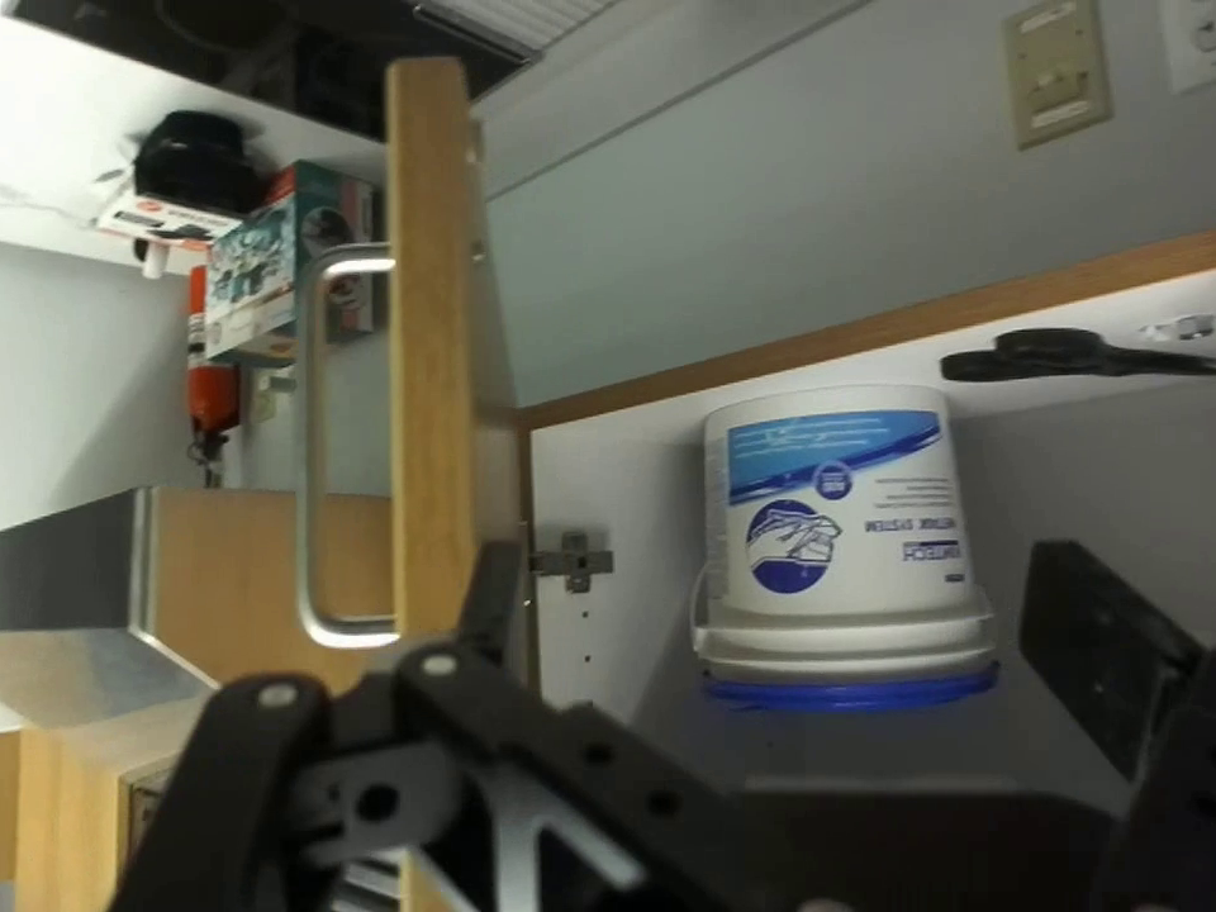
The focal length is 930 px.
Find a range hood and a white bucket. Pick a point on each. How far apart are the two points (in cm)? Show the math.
Range hood: at (65, 584), depth: about 58.4 cm
White bucket: at (836, 519), depth: about 55.2 cm
Offset in the image plane: about 47.8 cm
Depth offset = 58.4 - 55.2 = 3.2 cm
Straight-line distance = sqrt(offset in the image plane^2 + depth offset^2) = sqrt(47.8^2 + 3.2^2) = 47.9 cm
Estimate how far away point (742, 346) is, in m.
0.947
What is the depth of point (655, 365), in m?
1.033
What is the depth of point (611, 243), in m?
1.090
